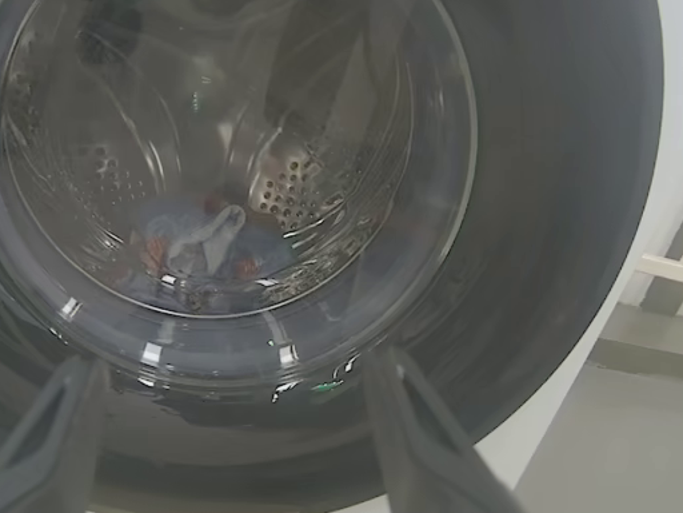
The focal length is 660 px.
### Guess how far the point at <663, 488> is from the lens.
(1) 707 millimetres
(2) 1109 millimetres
2

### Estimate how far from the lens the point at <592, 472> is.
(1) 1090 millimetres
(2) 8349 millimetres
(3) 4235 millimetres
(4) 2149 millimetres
1

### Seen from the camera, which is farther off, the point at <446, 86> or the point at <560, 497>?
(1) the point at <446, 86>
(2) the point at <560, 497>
2

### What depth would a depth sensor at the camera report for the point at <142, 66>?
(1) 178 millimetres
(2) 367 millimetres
2

